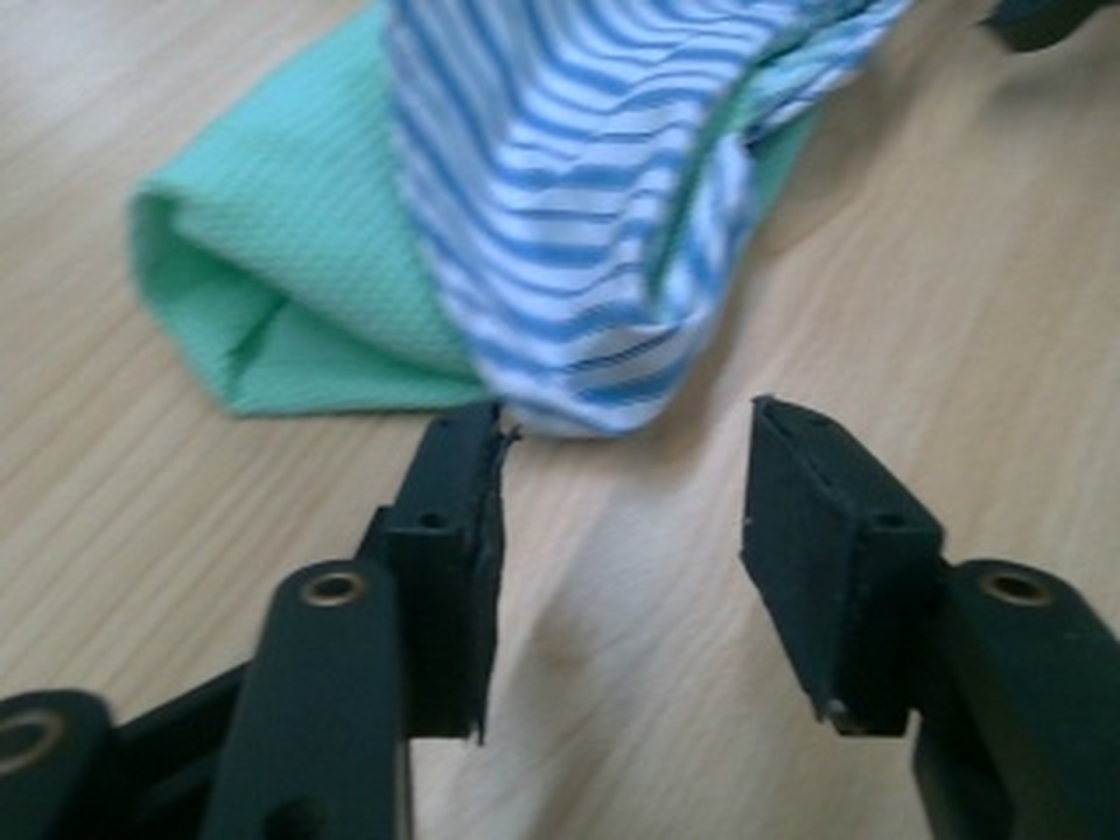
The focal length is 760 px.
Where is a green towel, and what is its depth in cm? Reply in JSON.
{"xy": [281, 274], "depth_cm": 15.0}
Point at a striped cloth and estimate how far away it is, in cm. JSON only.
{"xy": [589, 113], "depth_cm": 18.0}
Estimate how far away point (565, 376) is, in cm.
14.4
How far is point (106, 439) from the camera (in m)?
0.164
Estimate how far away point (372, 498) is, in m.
0.149
